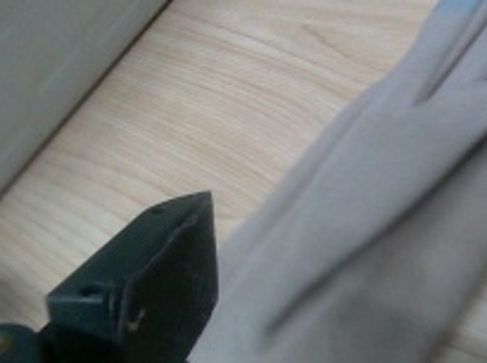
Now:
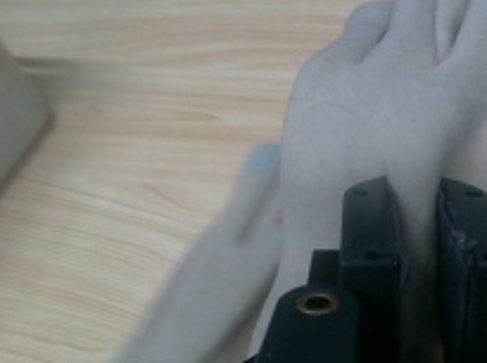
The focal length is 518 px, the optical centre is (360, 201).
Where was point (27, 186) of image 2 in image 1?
[178, 20]
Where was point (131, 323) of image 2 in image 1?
[264, 191]
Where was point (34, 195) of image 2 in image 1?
[183, 30]
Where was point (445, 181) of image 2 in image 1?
moved
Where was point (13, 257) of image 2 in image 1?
[152, 96]
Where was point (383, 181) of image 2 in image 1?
moved
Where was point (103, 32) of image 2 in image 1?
out of view
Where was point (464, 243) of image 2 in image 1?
on the gripper
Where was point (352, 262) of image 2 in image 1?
on the gripper
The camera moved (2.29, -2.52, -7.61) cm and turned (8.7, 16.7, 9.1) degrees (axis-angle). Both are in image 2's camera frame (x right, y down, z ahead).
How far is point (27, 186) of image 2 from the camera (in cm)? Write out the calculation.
In image 1: (178, 20)
Lens distortion: small
With the camera's turn undone = (178, 20) rotated by (-8.7, -16.7, -9.1) degrees = (-30, 129)
Shift in x = -30 - 27 = -57 px
Pixels from centre = -30 - 360 = -390 px
Depth = (focal length × move right - pixels from centre × move ahead) / shift = (518 × 2.29 - (-390) × (-7.61)) / (-57) = (1186.22 - 2967.9) / (-57) = -1781.68 / (-57) = 31.3 cm
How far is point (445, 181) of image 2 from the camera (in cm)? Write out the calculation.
In image 1: it moved, so can't triangulate
Depth by eye ≈ 10.1 cm
